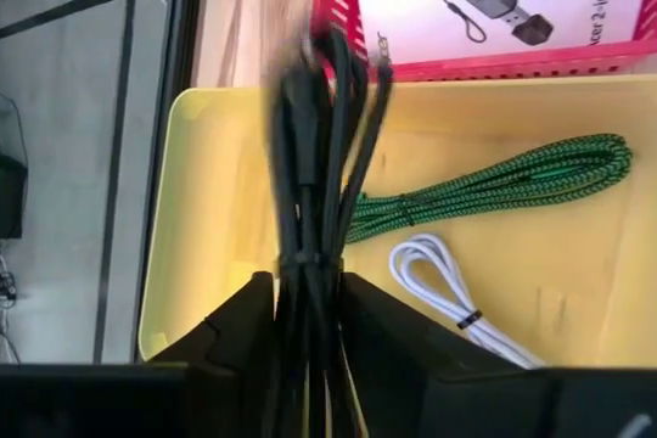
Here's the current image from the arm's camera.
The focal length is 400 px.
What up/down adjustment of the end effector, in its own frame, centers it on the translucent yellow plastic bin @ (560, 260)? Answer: In the end effector's frame, the vertical correction needed to align with the translucent yellow plastic bin @ (560, 260) is 26 mm down.
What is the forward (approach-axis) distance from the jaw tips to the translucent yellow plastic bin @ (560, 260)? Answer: 75 mm in the pointing direction.
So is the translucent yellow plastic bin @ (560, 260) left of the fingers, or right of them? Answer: It's right for the translucent yellow plastic bin @ (560, 260).
